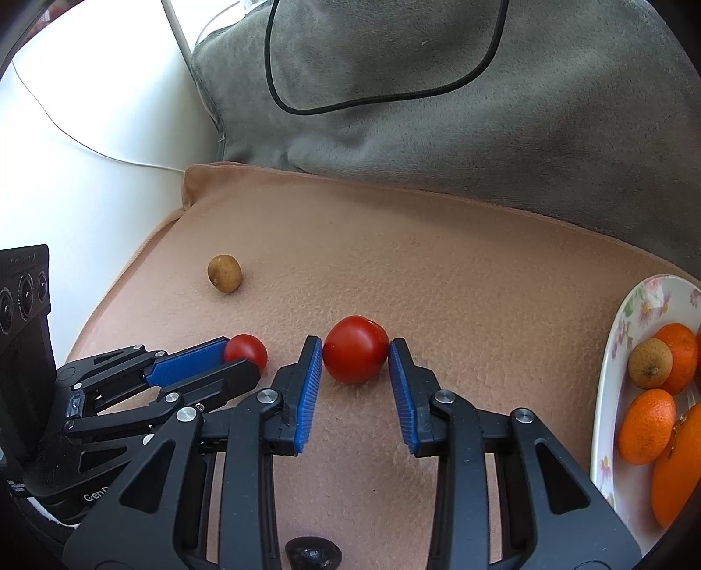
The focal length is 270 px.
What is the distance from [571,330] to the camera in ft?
0.362

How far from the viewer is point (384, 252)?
0.179 meters

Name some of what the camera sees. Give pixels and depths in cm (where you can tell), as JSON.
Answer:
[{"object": "larger tomato", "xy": [356, 349], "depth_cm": 11.5}, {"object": "thin white cord", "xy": [66, 134]}]

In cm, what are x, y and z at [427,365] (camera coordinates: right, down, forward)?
(3.8, 4.4, 12.6)

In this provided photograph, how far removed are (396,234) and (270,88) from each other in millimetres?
136

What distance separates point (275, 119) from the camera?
0.235 meters

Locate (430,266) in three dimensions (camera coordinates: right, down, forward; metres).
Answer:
(0.048, -0.007, 0.162)

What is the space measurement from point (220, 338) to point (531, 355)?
0.175 m

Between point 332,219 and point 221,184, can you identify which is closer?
point 332,219

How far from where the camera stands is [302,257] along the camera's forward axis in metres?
0.196

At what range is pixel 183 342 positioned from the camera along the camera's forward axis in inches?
6.83

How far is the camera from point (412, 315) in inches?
5.74

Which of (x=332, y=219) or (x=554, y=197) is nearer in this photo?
(x=554, y=197)

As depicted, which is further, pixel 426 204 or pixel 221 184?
pixel 221 184

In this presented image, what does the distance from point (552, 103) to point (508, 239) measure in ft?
0.304

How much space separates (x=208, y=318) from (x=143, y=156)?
0.786ft

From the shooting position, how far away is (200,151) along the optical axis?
299 mm

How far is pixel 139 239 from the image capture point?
0.882 ft
